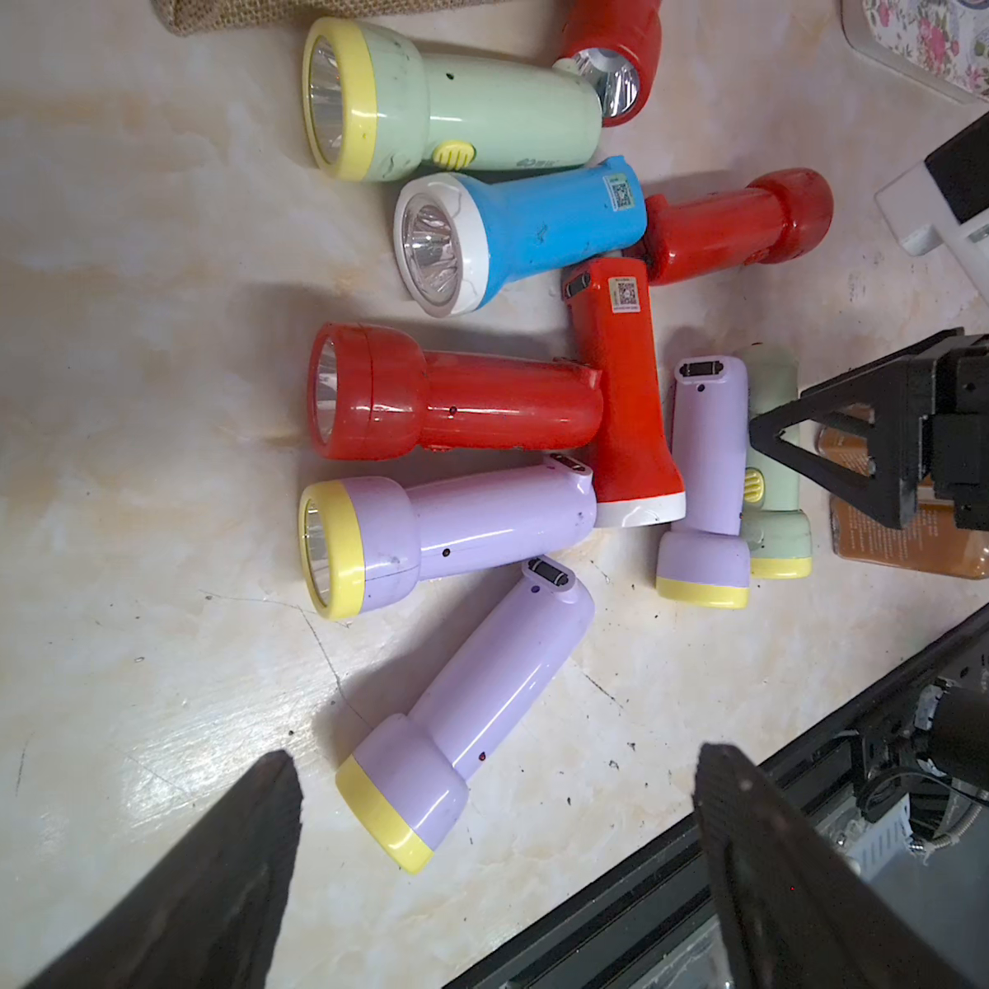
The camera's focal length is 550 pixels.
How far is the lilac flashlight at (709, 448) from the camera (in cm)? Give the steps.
Actual size ≈ 11.8 cm
Edges: (701, 605), (714, 356)
Size in the image = √((714 - 701)² + (605 - 356)²) = 249 px
Distance from the camera = focal length × actual size / size in the image = 550 × 11.8 / 249 = 26.1 cm
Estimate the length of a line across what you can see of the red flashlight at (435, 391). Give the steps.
Actual size ≈ 12.0 cm
Edges: (307, 391), (600, 391)
Size in the image = 600 - 307 = 293 px
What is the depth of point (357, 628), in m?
0.226
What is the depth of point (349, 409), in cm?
17.9
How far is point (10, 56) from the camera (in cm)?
16.7
